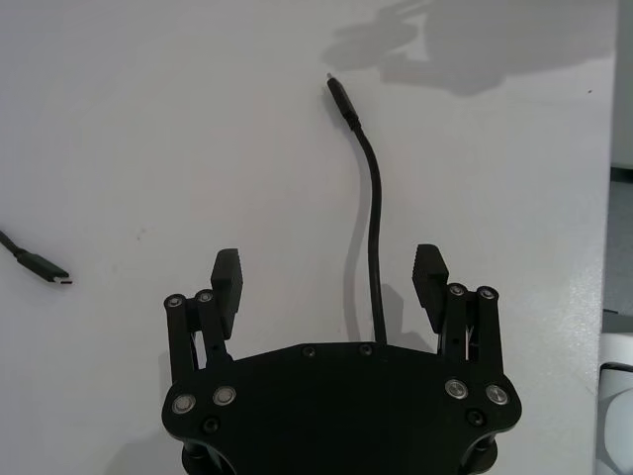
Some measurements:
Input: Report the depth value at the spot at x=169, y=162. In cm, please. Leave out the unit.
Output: 23.8
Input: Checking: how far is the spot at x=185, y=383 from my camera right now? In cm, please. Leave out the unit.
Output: 11.0
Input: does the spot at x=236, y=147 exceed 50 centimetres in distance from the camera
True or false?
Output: false
